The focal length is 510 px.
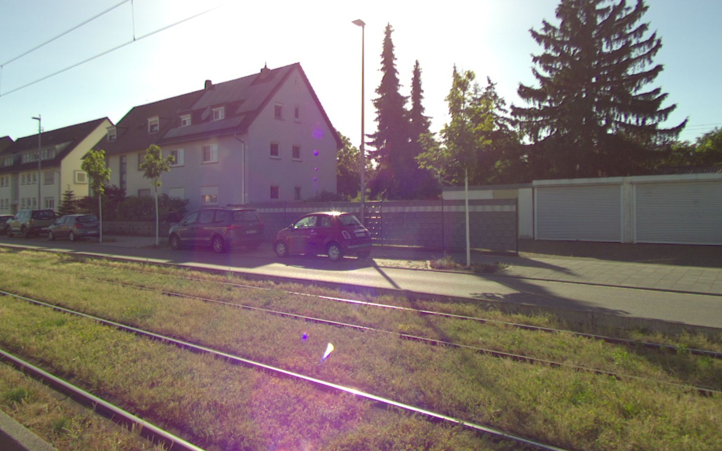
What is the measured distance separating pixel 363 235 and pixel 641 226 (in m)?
9.81

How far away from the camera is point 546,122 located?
123 ft

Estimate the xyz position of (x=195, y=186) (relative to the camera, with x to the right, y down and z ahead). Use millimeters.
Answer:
(-11895, -2706, 35442)

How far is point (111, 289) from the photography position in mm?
9830

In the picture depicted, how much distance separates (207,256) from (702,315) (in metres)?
15.4

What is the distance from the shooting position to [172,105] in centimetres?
4360

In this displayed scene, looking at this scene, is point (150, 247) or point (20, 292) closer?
point (20, 292)

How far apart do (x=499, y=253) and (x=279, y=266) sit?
7494mm

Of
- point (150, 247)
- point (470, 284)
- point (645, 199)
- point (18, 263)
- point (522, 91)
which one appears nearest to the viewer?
point (470, 284)

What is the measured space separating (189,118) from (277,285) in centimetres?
2993

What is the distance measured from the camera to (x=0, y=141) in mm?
70584

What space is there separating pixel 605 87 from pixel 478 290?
30435mm

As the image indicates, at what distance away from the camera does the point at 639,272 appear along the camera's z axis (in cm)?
1316

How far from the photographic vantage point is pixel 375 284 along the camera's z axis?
1111cm

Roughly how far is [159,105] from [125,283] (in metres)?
39.0

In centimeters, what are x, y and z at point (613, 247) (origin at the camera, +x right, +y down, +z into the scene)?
(850, 71, 1832)

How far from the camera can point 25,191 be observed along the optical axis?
176 feet

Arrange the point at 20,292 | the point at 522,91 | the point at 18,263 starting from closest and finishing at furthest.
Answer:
the point at 20,292
the point at 18,263
the point at 522,91

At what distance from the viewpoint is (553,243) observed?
19676mm

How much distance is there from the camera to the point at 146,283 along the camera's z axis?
10741mm

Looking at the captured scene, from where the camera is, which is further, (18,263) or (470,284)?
(18,263)

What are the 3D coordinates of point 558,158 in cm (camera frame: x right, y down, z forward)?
(1211, -407, 3285)

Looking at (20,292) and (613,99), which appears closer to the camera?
(20,292)
